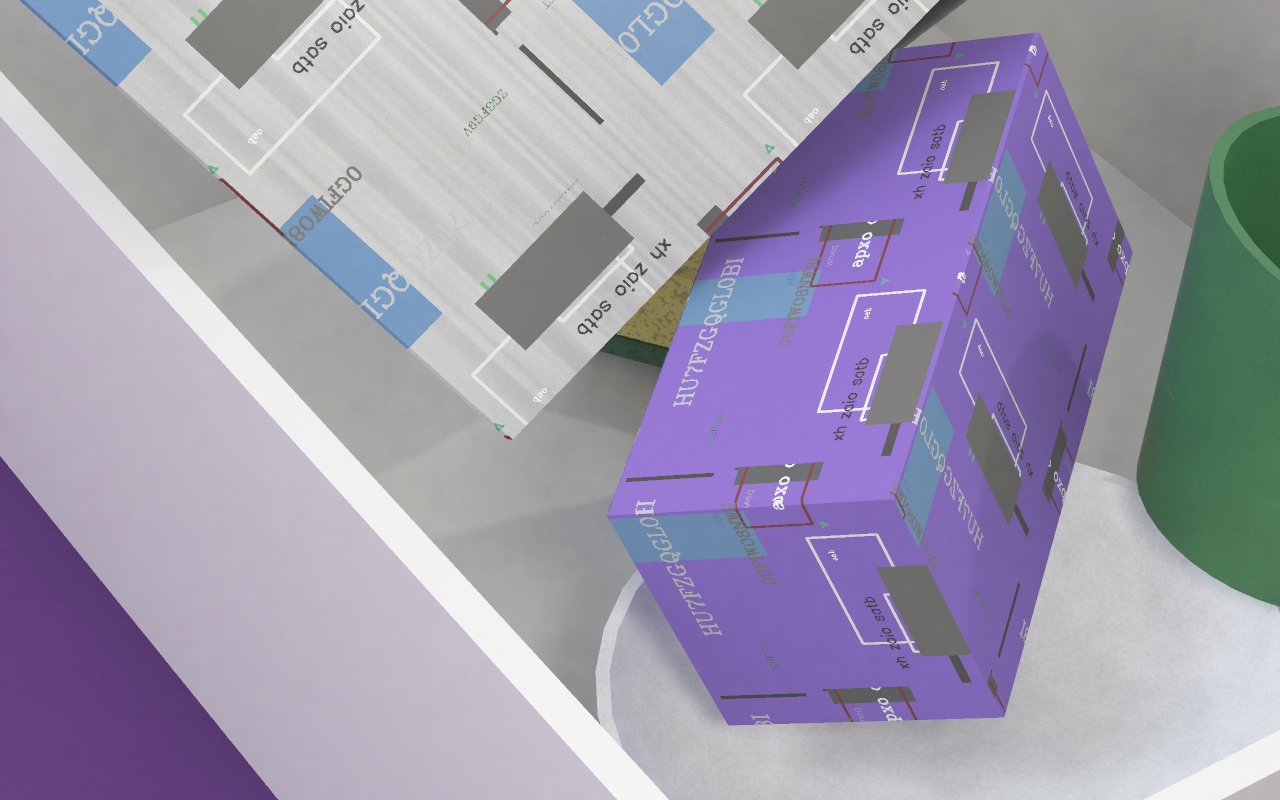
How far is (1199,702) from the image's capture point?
2.760 ft

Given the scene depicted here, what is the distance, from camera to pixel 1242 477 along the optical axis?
0.803m

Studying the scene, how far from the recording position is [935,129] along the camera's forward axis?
32.49 inches

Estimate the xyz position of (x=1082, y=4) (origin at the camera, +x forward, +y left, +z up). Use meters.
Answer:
(1.000, -0.114, 0.102)

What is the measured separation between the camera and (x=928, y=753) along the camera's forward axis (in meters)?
0.845

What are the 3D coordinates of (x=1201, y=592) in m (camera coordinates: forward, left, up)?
(0.850, -0.123, -0.042)

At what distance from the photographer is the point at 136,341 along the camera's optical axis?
81.5 centimetres

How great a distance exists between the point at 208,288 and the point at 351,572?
0.791ft

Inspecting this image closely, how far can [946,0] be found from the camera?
92.4 cm

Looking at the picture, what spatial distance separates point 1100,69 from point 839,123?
0.599 feet

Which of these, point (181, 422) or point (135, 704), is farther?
point (135, 704)

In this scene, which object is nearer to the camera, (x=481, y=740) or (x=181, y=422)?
(x=481, y=740)

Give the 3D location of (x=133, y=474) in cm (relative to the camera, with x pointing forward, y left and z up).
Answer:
(85.0, 11.1, -1.6)

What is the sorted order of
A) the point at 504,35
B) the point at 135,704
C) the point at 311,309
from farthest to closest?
1. the point at 311,309
2. the point at 135,704
3. the point at 504,35

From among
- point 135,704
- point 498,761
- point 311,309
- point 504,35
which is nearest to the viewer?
point 498,761

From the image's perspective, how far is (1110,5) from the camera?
0.989 metres

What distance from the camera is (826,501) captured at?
2.487 feet

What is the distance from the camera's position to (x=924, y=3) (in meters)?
0.803

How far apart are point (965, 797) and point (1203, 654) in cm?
6.2

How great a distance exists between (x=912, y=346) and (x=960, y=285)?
18 mm

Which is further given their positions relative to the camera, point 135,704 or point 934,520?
point 135,704

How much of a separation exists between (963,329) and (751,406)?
0.046 metres

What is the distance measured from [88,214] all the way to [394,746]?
0.437 ft
